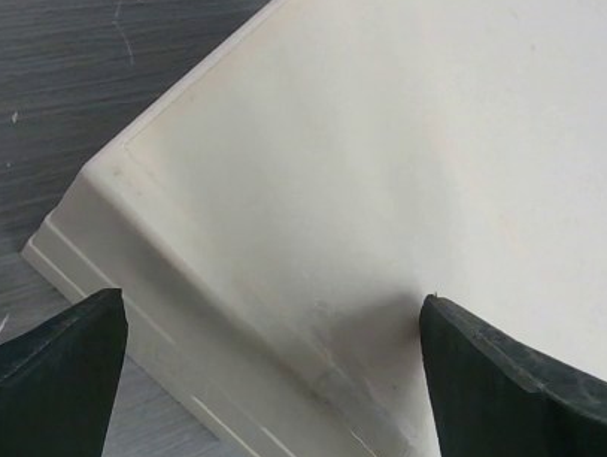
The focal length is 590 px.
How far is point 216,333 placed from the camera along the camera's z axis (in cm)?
14.6

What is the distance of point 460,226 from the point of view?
162 mm

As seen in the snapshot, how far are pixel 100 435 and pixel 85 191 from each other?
54 mm

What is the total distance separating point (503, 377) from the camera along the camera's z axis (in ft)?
0.31

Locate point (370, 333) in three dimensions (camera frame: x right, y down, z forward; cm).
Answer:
(1.6, 2.6, 14.4)

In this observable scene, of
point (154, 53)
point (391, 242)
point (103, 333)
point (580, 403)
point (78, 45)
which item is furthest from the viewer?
point (154, 53)

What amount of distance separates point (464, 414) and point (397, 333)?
36 mm

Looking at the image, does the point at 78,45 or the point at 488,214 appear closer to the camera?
the point at 488,214

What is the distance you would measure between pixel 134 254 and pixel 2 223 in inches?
8.67

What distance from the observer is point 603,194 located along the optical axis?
194 mm

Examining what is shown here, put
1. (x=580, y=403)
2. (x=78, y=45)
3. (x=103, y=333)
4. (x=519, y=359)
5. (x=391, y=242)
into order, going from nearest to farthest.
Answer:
(x=580, y=403) < (x=519, y=359) < (x=103, y=333) < (x=391, y=242) < (x=78, y=45)

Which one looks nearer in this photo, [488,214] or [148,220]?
[148,220]

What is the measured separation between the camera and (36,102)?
1.095 ft

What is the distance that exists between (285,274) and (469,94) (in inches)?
3.11

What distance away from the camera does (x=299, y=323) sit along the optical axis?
13.4 cm

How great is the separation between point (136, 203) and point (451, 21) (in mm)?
106

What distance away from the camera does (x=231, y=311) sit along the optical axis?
12.8cm

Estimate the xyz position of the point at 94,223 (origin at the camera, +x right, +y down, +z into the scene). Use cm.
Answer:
(-5.1, -0.1, 14.0)

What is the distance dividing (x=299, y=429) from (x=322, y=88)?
3.92 inches

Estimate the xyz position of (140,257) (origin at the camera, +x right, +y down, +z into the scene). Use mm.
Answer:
(-38, 7, 136)

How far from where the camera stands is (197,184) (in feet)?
0.41

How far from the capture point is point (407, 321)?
0.15 meters

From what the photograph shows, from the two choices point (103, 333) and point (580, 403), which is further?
point (103, 333)
